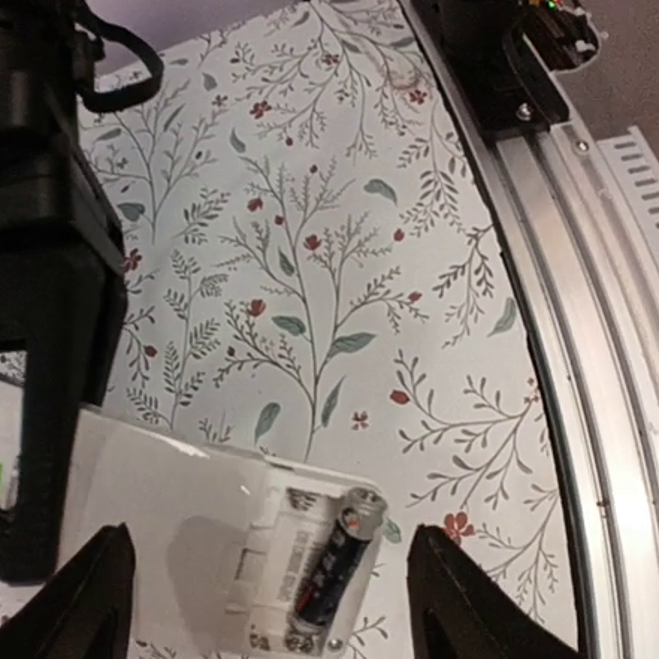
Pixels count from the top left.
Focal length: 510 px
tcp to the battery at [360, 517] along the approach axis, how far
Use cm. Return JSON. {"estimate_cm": 1.5}
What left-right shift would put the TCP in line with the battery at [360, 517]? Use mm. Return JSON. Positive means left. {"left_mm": -21}
